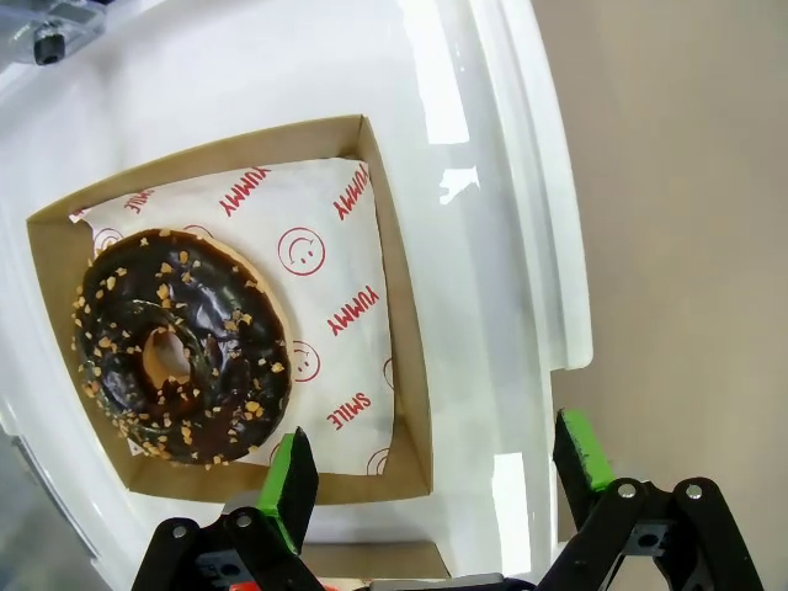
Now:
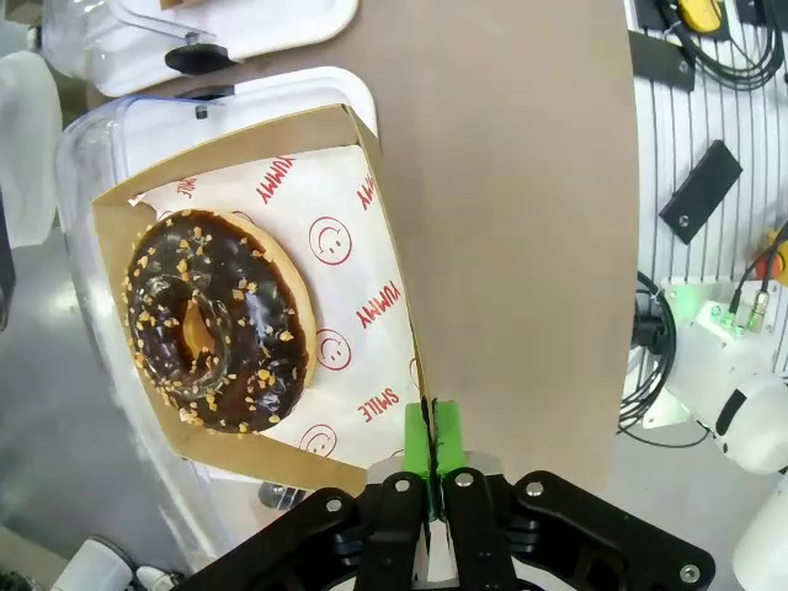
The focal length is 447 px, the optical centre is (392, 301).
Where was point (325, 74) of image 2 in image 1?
out of view
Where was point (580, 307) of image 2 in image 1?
out of view
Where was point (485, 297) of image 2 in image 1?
[732, 387]
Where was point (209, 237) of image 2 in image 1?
moved
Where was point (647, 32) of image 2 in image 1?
out of view
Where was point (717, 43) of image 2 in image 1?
out of view
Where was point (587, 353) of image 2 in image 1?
out of view
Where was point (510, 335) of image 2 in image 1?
[753, 439]
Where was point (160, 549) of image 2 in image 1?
out of view
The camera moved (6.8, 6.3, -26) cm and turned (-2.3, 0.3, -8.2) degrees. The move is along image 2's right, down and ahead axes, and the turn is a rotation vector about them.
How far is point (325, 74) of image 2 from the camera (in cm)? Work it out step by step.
Match in image 1: out of view, so can't triangulate
Depth ≈ 35.5 cm
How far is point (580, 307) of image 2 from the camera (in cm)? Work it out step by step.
Match in image 1: out of view, so can't triangulate
Depth ≈ 43.1 cm
